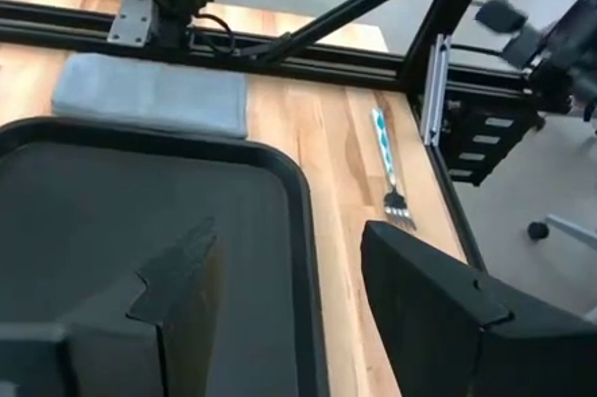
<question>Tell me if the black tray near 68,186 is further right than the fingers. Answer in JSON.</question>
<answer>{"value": false}</answer>
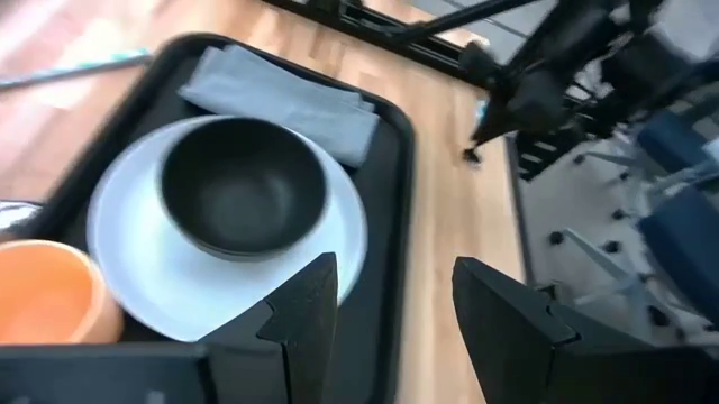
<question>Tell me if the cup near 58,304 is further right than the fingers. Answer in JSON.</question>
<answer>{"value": false}</answer>
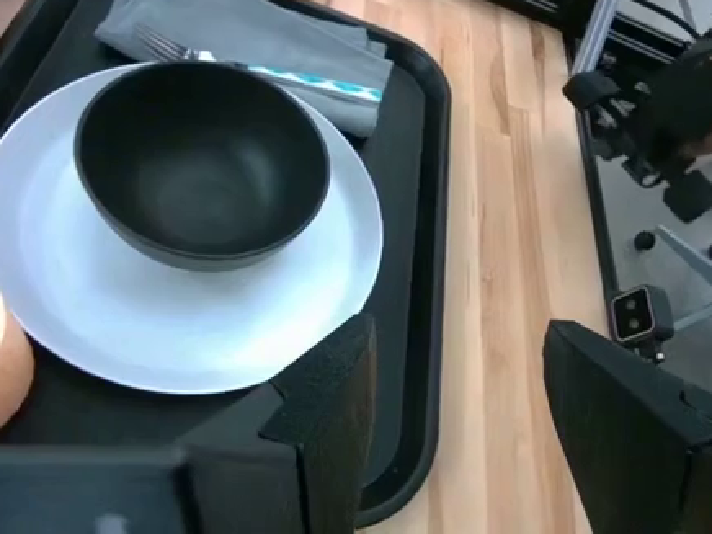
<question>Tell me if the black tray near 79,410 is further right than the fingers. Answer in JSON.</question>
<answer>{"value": false}</answer>
